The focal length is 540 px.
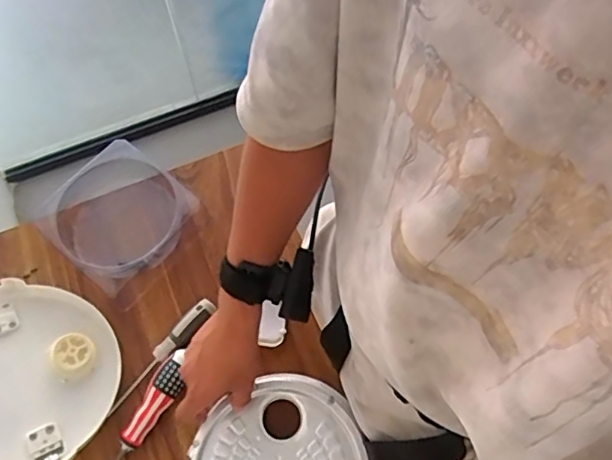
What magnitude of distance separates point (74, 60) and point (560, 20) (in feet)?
4.825

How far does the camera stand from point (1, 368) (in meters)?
0.591

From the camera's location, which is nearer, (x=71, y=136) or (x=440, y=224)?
(x=440, y=224)

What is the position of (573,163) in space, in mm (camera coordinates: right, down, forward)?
(112, -28, 231)

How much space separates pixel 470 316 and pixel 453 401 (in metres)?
0.056

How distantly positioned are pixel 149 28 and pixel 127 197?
981 mm

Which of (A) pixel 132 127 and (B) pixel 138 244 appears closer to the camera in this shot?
(B) pixel 138 244

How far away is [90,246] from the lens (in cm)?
69.0

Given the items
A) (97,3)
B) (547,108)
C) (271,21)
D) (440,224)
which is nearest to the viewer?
(547,108)

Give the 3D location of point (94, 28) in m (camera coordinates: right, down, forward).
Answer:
(-0.563, -0.535, 1.409)

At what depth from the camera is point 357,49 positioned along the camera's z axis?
33.1 centimetres

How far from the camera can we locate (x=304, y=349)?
2.086 ft

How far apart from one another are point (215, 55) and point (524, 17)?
4.442 feet

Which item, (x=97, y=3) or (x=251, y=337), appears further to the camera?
(x=97, y=3)

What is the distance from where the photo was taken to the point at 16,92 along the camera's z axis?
141.0 cm

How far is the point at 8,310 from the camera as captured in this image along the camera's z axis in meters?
0.624

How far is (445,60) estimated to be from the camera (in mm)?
253

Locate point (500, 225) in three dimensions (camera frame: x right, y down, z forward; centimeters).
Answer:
(9.5, -0.2, 26.8)

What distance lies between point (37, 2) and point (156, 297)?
3.191 feet

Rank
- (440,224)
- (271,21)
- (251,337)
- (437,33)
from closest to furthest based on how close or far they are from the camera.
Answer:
(437,33)
(440,224)
(271,21)
(251,337)

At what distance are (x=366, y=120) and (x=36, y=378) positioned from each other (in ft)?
1.580

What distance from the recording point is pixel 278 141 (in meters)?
0.423

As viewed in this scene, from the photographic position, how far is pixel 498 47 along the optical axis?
229 millimetres
